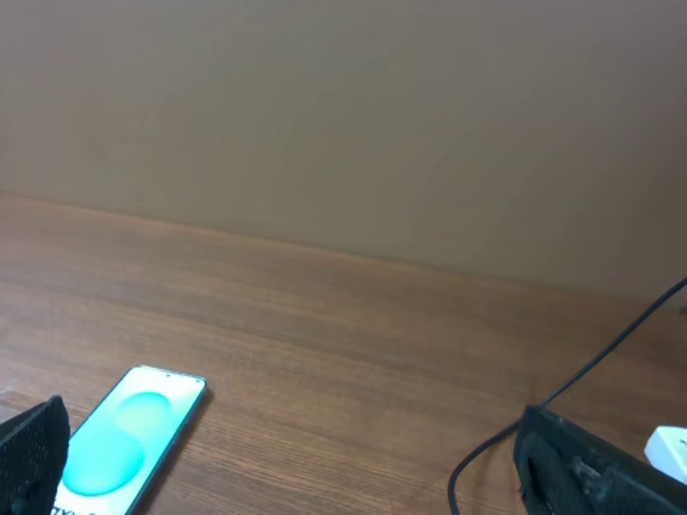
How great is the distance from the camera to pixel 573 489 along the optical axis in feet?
0.268

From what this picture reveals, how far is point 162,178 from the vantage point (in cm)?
64.9

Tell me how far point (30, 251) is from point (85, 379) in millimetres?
284

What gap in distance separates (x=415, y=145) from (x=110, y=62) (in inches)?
16.50

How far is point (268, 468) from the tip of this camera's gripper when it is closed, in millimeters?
241

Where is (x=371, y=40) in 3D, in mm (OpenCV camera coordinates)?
(31, -247, 532)

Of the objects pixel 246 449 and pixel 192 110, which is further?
pixel 192 110

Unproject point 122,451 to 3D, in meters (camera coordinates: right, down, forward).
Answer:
(-0.145, 0.127, 0.289)

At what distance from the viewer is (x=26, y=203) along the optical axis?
68.0cm

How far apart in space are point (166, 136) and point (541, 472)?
63.7cm

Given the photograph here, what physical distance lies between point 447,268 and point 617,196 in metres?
0.206

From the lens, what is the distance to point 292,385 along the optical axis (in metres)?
0.386

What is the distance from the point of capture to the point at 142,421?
31.5 cm

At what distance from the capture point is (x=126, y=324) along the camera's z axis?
1.421 feet

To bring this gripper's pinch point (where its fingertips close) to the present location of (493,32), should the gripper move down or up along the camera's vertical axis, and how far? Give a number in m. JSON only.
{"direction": "up", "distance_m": 0.274}

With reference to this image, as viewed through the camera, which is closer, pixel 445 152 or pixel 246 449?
pixel 246 449

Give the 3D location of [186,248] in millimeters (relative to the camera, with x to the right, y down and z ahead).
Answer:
(-209, -12, 599)

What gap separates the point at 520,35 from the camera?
1.662 ft

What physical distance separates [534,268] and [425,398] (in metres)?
0.295

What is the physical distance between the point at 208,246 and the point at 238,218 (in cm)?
6.9

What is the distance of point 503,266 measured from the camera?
617 millimetres

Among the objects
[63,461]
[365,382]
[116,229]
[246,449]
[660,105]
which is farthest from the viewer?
[116,229]

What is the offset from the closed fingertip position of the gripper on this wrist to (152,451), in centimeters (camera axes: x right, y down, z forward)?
(-11.5, 9.3, 19.8)

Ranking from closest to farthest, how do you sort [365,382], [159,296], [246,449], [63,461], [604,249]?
[63,461] → [246,449] → [365,382] → [159,296] → [604,249]

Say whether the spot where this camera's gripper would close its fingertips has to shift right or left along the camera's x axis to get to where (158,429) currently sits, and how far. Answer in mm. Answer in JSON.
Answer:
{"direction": "left", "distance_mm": 118}

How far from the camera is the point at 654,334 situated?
0.536 m

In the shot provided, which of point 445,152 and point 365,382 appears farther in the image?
point 445,152
